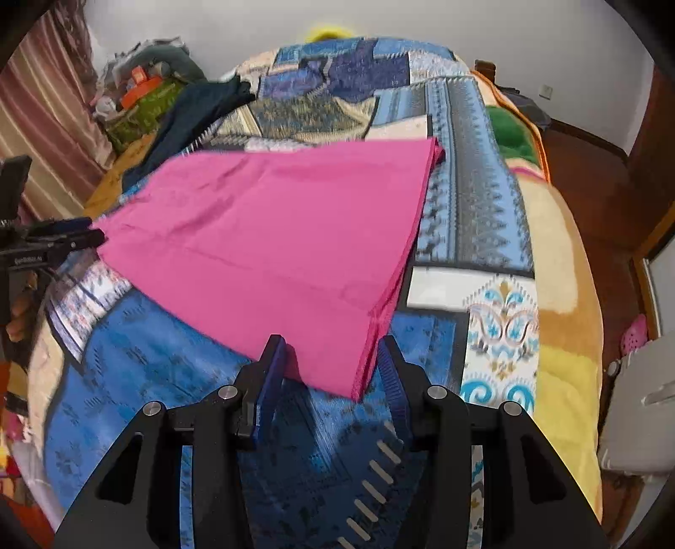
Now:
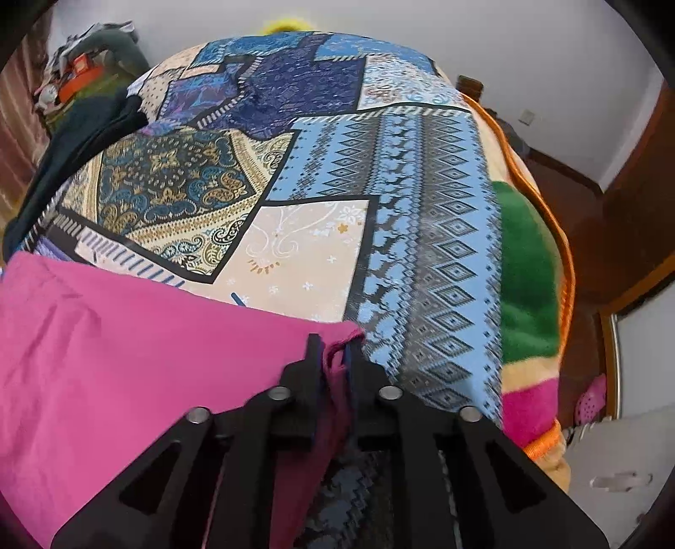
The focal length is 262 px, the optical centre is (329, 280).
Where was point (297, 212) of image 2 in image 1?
[392, 125]
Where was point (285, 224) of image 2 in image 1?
[387, 130]
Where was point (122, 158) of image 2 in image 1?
[268, 107]
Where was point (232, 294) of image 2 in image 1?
hidden
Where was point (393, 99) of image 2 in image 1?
[429, 76]
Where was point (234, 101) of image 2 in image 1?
[326, 84]
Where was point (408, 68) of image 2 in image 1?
[435, 57]
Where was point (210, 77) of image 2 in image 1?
[295, 72]
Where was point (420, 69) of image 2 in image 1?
[443, 57]
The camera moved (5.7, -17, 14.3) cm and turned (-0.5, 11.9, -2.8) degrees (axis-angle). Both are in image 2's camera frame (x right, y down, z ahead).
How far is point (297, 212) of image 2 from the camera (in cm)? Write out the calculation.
In image 1: (392, 125)
Lens distortion: too large to triangulate
Depth: about 18.3 cm
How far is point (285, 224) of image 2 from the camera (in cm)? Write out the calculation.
In image 1: (387, 130)
Lens distortion: too large to triangulate
Depth: about 17.9 cm
